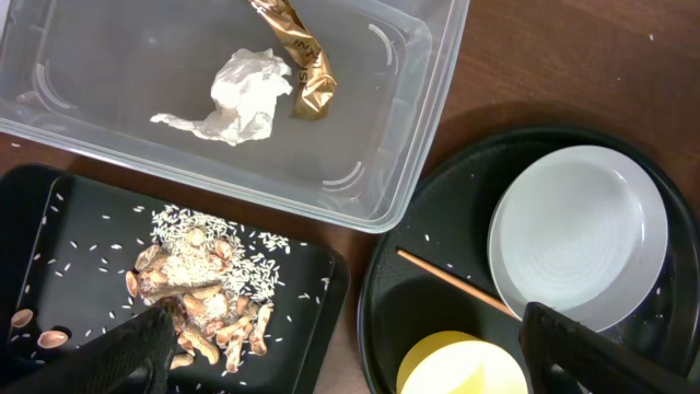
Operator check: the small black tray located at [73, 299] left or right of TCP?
left

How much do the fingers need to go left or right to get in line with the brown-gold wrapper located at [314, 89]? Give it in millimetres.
left by 29 millimetres

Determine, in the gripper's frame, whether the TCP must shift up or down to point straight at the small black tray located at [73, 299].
down

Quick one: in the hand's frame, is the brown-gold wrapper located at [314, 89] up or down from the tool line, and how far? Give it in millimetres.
up by 25 millimetres

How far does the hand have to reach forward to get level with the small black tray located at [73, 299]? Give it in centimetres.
16.4 centimetres

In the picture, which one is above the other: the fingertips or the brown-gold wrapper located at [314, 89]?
the brown-gold wrapper located at [314, 89]

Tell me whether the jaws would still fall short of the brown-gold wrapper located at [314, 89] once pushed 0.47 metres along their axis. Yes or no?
no

